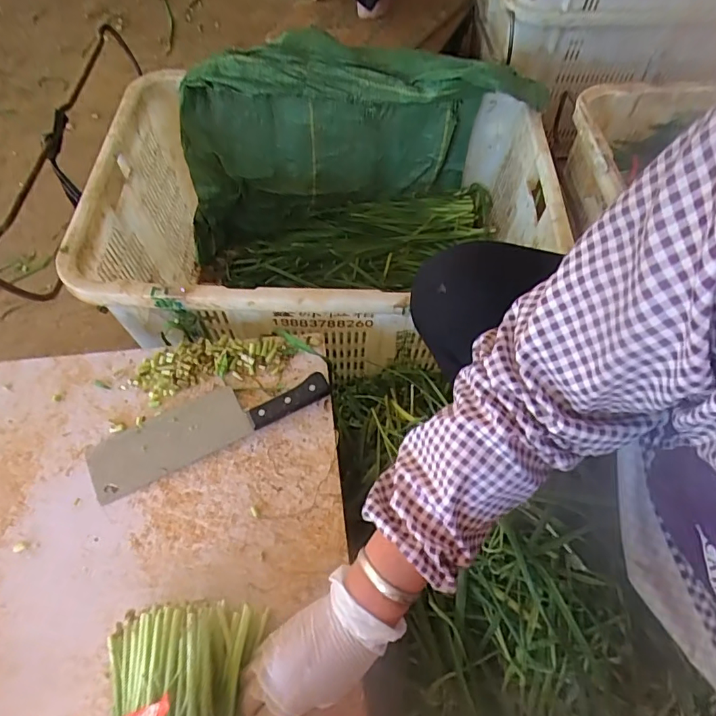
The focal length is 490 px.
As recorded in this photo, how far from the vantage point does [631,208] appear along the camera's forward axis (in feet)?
0.90

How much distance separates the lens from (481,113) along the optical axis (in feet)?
2.63

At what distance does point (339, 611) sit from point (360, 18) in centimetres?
101.0

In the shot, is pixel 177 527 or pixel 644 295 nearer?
pixel 644 295

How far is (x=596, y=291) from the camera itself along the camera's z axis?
0.29 m

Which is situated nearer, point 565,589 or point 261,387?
point 565,589

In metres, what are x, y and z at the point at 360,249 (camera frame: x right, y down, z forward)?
(0.006, -0.202, 0.911)

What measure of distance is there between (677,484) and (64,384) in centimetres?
63.4

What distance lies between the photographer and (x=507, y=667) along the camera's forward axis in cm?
49.4

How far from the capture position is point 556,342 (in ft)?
1.06

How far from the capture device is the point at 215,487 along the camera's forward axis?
1.718 ft

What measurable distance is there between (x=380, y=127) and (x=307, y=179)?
0.17 metres

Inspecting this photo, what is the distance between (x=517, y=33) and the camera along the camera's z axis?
0.87 m

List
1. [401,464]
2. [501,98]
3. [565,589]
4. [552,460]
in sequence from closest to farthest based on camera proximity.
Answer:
[552,460] < [401,464] < [565,589] < [501,98]

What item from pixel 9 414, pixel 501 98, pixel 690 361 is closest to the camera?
pixel 690 361

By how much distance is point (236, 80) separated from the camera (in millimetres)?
701

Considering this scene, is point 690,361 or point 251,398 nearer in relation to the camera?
point 690,361

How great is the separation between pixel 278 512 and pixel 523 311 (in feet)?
1.05

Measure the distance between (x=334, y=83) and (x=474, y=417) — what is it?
22.39 inches

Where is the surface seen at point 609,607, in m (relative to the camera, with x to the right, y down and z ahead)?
(0.258, 0.257, 0.501)

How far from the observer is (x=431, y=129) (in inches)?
32.52

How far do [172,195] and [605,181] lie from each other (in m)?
0.72

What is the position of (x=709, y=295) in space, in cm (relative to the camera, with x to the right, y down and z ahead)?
(15.3, -2.7, 21.2)
